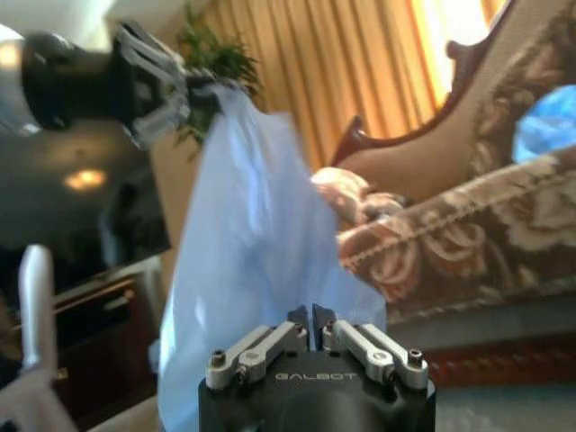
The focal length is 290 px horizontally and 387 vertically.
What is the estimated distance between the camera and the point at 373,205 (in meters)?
1.358

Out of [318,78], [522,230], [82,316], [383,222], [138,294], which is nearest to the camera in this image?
[522,230]

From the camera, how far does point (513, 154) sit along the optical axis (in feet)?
3.630

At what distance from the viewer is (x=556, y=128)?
90.3 centimetres

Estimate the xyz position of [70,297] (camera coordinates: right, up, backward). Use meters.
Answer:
(-1.533, -0.393, -2.014)

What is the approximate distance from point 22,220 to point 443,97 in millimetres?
2949

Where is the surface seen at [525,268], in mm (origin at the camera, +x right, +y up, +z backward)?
(525, -79, -651)

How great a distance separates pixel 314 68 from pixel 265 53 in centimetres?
50.2

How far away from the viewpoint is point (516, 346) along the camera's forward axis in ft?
2.423

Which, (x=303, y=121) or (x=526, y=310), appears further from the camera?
(x=303, y=121)

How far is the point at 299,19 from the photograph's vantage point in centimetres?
250.1

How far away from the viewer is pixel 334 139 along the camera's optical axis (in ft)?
8.455

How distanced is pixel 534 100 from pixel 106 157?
8.344 feet

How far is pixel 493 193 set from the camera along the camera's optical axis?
710mm

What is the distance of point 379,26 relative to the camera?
221.4cm

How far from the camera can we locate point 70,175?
2061mm

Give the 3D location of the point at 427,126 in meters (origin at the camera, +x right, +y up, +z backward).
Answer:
(0.757, 0.399, -1.623)

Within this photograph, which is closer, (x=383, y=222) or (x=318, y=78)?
(x=383, y=222)

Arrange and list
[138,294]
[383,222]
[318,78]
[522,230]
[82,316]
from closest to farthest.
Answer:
1. [522,230]
2. [383,222]
3. [82,316]
4. [138,294]
5. [318,78]

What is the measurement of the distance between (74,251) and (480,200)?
2.409 m

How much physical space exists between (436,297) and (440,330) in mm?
126

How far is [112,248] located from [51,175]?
1.752ft

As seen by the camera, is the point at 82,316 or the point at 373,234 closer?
the point at 373,234
